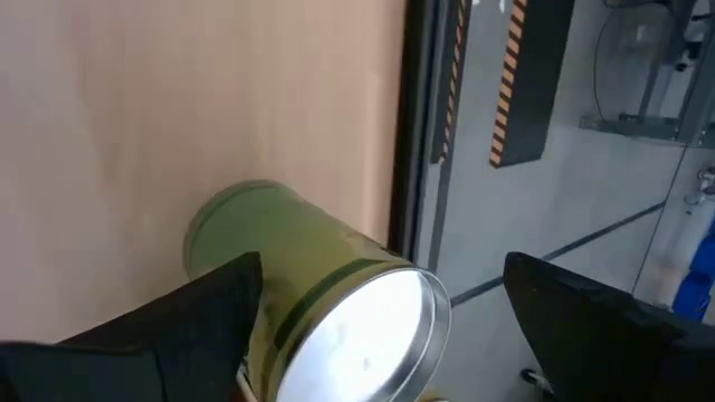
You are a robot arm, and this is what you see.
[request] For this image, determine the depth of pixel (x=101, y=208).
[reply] Its depth is about 0.143 metres.
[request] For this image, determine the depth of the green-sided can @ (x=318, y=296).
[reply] Its depth is about 0.104 metres.
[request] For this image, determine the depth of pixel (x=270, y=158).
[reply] Its depth is about 0.179 metres.
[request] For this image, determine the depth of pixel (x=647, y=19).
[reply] Its depth is about 1.954 metres.
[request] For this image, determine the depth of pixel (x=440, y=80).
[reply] Its depth is about 0.264 metres.
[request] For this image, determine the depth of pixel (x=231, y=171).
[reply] Its depth is about 0.169 metres.
